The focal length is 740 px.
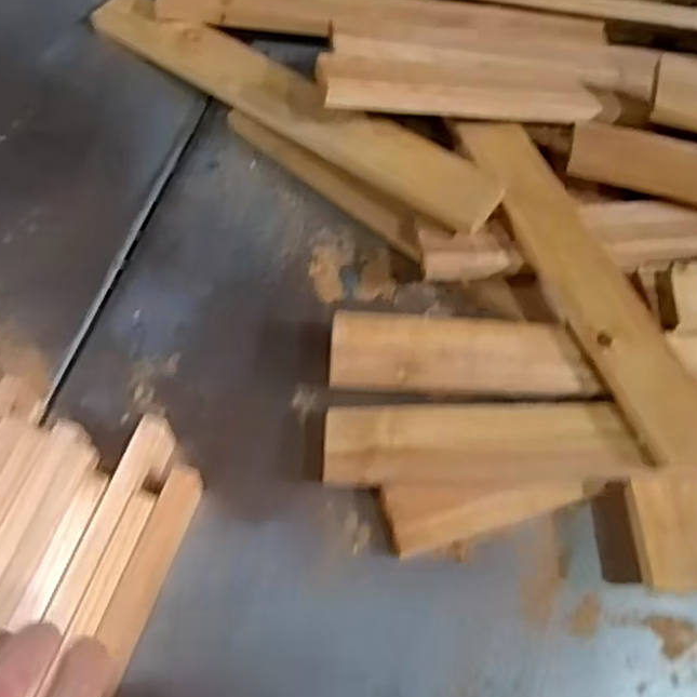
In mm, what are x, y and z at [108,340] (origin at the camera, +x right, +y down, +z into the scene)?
(-215, -9, 676)

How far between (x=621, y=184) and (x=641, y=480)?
300 millimetres

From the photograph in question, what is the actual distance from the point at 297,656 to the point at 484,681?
14.3cm

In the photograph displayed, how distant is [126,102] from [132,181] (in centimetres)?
9.6

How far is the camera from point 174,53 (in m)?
0.785

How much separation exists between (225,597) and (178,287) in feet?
0.913

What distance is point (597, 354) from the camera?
623 mm

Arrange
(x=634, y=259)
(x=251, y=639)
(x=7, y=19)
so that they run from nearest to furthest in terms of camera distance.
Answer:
(x=251, y=639) < (x=634, y=259) < (x=7, y=19)

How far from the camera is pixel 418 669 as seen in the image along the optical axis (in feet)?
1.916

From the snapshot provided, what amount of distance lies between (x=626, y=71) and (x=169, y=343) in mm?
555

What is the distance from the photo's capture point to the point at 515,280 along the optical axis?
0.710 meters

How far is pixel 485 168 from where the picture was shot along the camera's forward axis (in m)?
0.697

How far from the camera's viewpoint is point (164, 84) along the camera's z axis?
2.577 feet

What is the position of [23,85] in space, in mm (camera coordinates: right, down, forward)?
(-350, -285, 792)

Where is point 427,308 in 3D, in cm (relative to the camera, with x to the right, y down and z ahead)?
(7.6, -4.0, 71.3)

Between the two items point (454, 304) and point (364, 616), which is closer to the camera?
point (364, 616)

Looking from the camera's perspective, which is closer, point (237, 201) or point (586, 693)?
point (586, 693)

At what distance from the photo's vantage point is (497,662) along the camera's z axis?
0.587 metres

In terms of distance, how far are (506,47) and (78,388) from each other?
553 millimetres

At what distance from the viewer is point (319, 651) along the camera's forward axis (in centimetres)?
58.3

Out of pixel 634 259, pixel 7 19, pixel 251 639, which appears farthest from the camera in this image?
pixel 7 19

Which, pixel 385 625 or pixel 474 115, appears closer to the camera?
pixel 385 625

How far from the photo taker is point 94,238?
726 millimetres
